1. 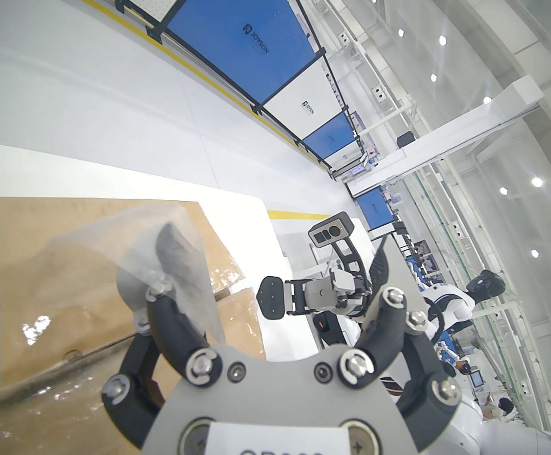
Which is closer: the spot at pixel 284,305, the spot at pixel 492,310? spot at pixel 284,305
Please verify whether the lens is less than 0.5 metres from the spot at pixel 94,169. yes
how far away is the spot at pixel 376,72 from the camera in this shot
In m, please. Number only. 5.26
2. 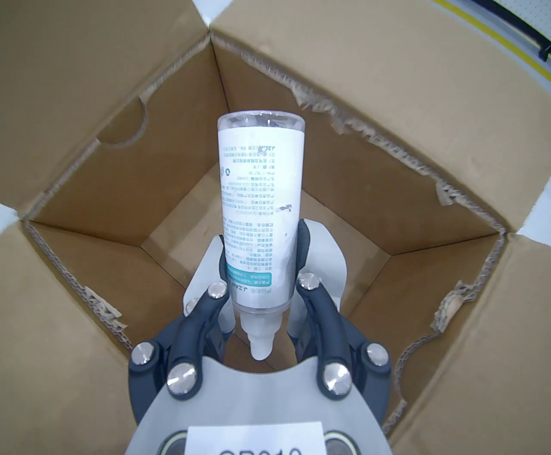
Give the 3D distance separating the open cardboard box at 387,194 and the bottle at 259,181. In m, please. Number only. 0.15
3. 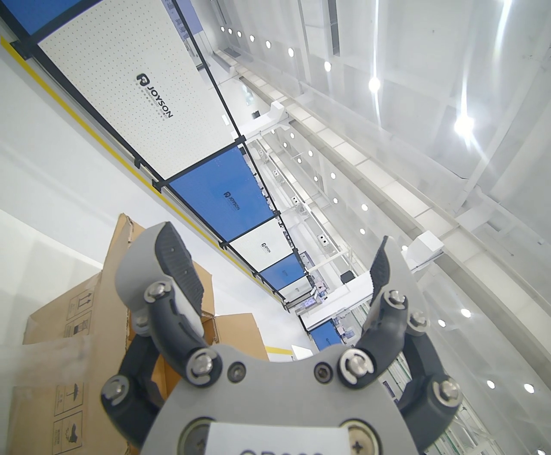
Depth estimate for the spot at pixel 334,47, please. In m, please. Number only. 5.30
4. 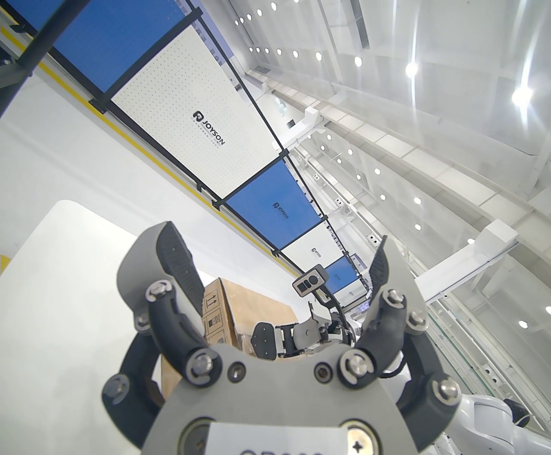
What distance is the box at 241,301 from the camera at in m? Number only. 0.41
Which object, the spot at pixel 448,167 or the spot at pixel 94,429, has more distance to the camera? spot at pixel 448,167
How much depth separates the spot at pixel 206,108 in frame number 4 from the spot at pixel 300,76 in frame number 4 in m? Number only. 5.97
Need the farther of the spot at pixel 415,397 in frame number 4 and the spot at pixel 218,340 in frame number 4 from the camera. spot at pixel 218,340 in frame number 4
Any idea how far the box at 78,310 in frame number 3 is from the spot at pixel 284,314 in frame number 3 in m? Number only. 5.29
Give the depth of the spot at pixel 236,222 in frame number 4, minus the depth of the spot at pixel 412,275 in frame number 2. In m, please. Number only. 2.73
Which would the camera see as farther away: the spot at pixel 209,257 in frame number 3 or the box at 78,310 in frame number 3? spot at pixel 209,257 in frame number 3
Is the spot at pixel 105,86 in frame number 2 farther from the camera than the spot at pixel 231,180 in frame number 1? no
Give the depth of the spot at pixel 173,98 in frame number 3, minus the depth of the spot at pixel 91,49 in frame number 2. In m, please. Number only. 1.67
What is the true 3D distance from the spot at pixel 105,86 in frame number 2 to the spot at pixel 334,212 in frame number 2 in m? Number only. 0.28
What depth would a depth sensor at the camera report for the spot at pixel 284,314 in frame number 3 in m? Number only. 5.11
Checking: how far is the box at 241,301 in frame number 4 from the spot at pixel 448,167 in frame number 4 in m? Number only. 6.82
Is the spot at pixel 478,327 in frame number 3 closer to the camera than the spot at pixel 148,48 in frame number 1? no
